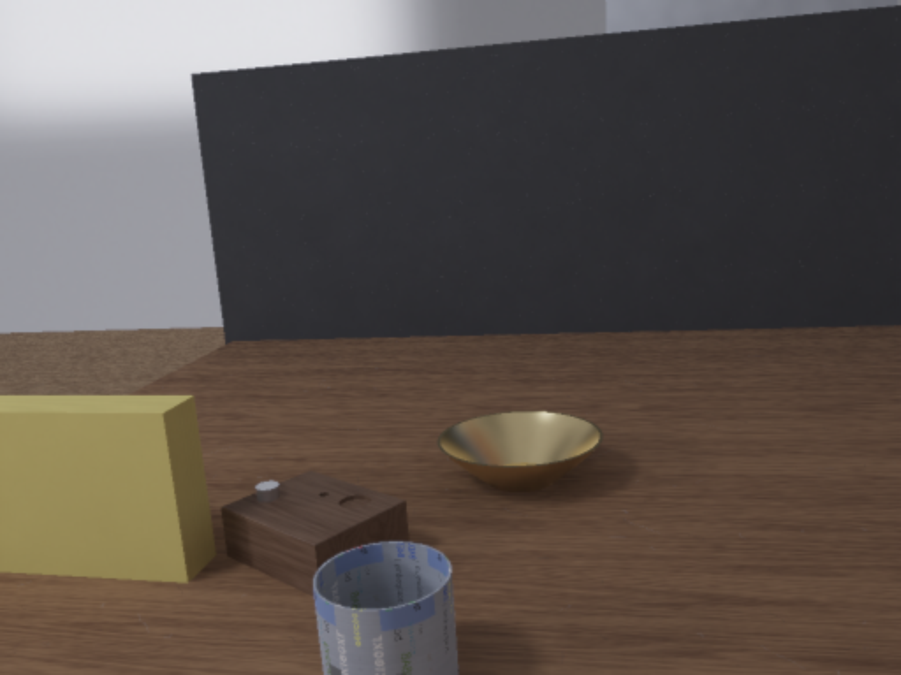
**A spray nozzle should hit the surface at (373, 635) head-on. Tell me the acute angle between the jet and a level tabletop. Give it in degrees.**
0

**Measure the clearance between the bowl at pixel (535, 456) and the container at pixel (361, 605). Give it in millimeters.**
166

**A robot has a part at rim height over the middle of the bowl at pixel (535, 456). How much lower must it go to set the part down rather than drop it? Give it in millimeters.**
33

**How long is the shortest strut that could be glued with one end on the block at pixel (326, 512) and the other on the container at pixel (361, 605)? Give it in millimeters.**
61

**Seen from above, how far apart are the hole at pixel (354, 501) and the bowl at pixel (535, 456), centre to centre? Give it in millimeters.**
160

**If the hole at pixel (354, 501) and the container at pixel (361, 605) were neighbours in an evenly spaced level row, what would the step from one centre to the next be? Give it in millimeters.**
145

